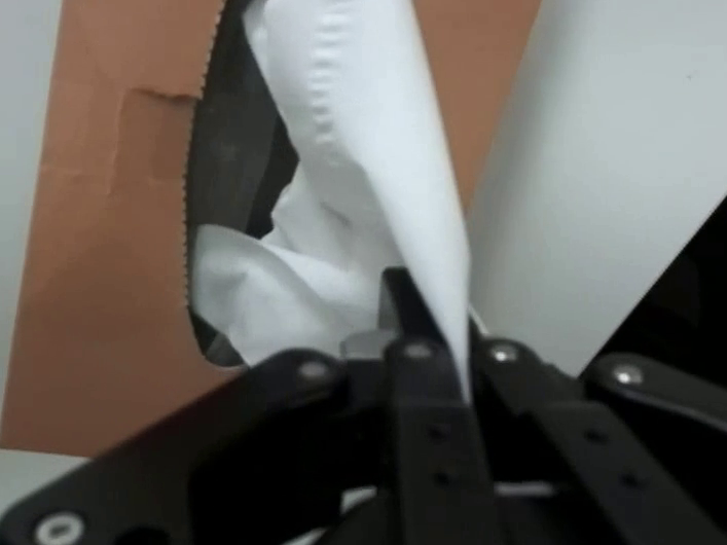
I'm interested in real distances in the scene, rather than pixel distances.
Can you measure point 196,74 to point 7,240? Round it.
I'd say 0.17 m.
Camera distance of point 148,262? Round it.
That's 0.19 m.
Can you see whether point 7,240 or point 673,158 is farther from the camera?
Point 673,158 is more distant.
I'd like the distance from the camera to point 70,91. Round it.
Approximately 0.17 m.
